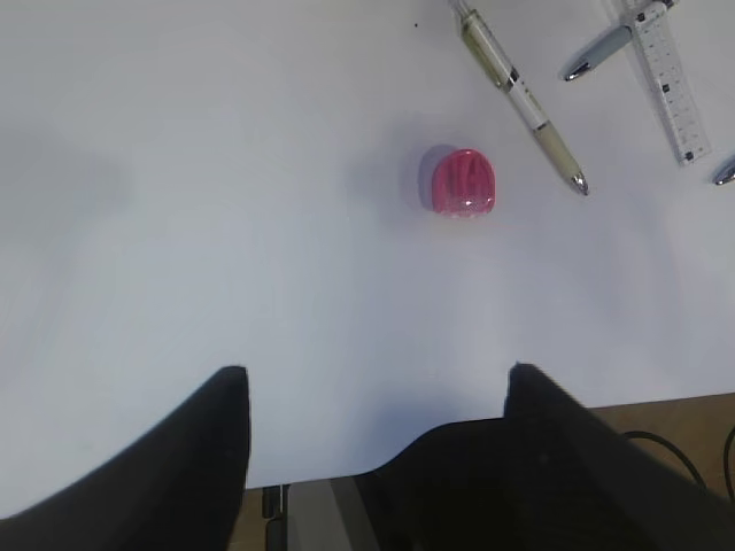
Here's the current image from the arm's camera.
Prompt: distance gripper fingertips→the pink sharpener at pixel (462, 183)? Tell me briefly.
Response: Roughly 24.3 centimeters.

